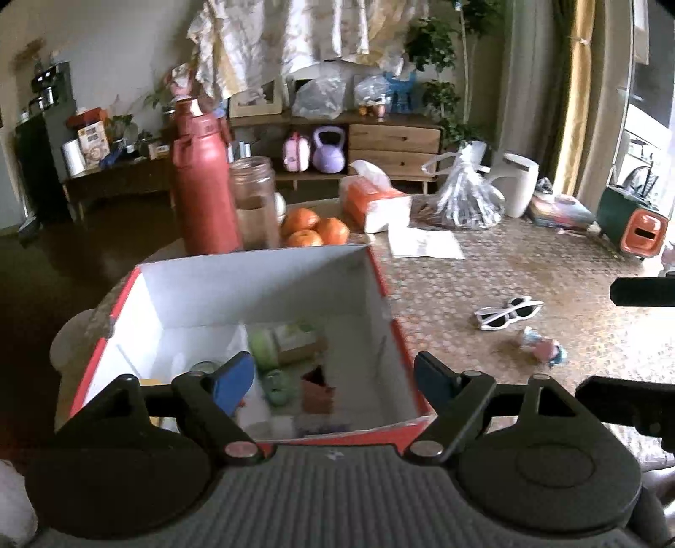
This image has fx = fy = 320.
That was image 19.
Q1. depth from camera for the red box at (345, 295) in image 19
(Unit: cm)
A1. ~38.6 centimeters

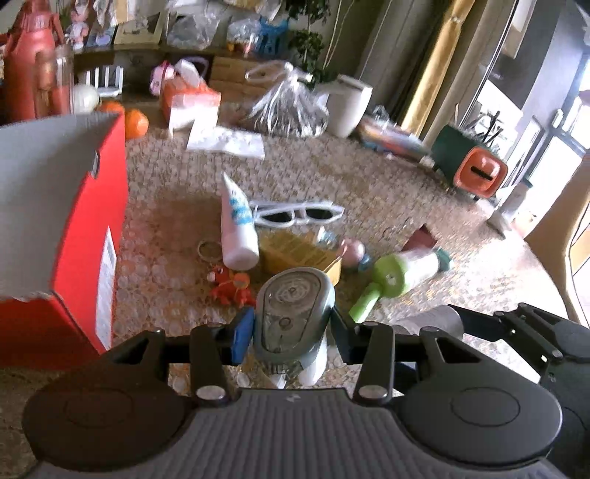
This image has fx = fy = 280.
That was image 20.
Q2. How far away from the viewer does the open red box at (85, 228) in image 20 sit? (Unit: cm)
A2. ~13.1 centimeters

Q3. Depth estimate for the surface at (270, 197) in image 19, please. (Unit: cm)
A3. ~40.7 centimeters

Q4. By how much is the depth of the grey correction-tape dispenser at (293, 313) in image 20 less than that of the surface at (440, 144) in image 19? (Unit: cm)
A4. 143.2 centimeters

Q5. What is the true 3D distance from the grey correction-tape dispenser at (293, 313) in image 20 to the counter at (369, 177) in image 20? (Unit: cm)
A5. ~41.9 centimeters

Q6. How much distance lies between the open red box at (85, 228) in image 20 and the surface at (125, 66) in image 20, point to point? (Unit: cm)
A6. ~185.9 centimeters

